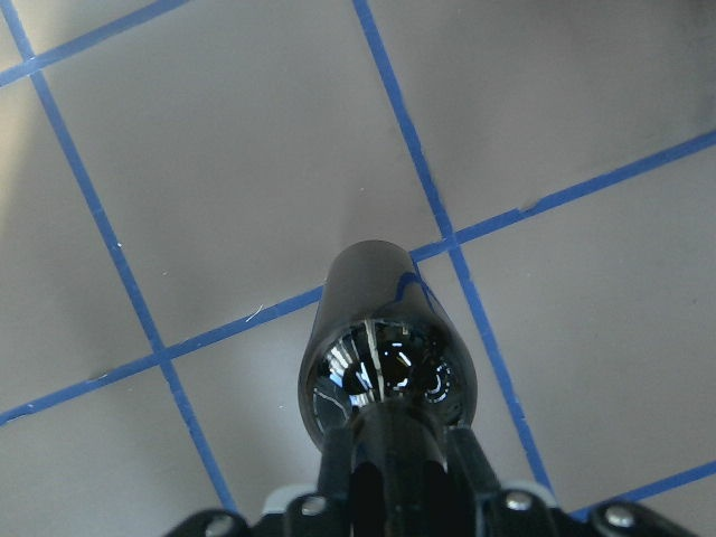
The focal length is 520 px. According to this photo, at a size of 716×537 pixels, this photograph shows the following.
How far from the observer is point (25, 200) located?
39.6 cm

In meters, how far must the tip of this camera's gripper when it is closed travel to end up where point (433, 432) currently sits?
0.014

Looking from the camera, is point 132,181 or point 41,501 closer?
point 132,181

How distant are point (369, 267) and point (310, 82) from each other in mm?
169

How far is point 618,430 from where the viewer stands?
397 mm

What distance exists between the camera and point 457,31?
0.370m

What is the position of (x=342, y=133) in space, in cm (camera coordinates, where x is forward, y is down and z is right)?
(38.1, -9.7, -1.6)

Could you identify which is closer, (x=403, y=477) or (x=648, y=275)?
(x=403, y=477)

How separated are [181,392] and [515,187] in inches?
11.84

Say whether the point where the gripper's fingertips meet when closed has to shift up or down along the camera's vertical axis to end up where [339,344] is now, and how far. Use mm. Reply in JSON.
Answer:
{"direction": "up", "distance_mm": 30}

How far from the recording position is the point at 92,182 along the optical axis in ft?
1.286

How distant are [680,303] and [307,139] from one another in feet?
0.998

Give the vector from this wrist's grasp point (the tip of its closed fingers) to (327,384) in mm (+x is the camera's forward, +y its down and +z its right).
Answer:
(40, -14, -25)

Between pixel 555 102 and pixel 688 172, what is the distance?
110 millimetres

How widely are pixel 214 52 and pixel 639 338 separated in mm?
381

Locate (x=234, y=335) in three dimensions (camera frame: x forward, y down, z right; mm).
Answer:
(401, 54, -101)

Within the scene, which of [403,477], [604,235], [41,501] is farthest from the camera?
[41,501]

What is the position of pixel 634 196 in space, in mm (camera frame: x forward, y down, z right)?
(377, -50, 198)

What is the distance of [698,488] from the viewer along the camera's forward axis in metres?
0.400

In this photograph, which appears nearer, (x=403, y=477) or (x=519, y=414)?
(x=403, y=477)

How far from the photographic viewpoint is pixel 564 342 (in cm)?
39.2

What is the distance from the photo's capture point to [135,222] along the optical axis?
39.4 centimetres

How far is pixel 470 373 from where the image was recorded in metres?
0.203

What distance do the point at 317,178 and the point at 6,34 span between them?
0.256 metres

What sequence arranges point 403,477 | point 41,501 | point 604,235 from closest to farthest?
1. point 403,477
2. point 604,235
3. point 41,501

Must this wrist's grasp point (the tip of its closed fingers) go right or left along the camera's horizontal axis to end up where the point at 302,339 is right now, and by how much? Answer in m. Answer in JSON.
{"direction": "left", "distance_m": 0.059}

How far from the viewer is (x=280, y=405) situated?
406 mm
